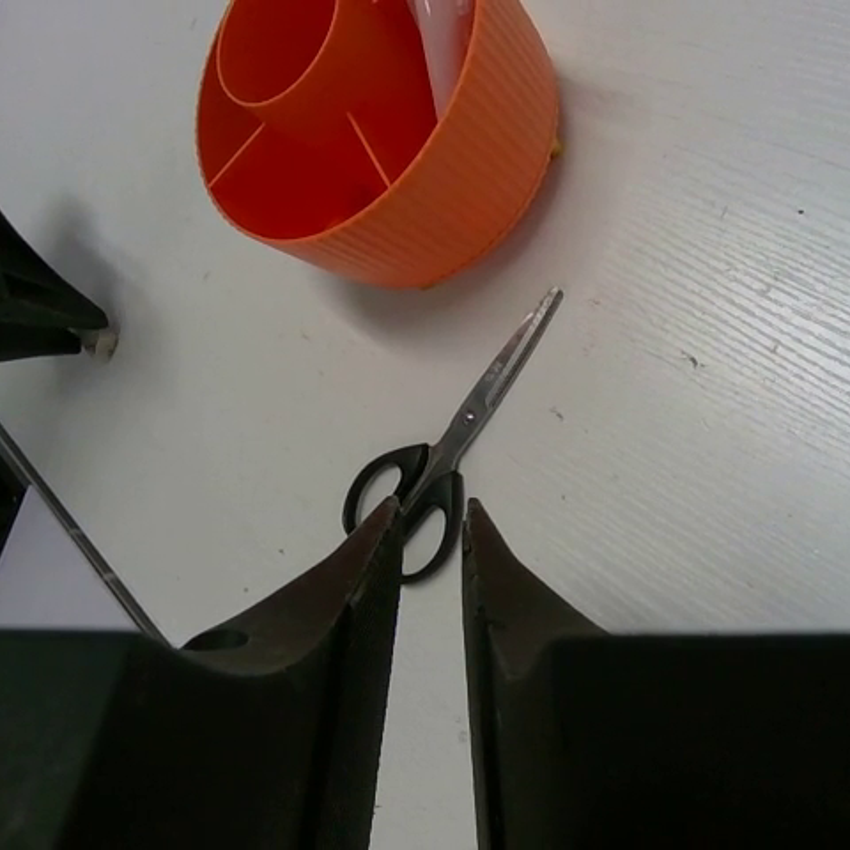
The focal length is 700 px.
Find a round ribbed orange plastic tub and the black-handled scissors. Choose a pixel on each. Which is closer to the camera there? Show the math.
Round ribbed orange plastic tub: pixel (328, 158), depth: about 28.8 cm
Black-handled scissors: pixel (431, 486), depth: about 33.2 cm
Compare the depths: 28.8 < 33.2
Answer: round ribbed orange plastic tub
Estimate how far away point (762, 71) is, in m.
0.278
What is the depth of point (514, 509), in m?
0.314
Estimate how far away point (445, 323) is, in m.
0.345
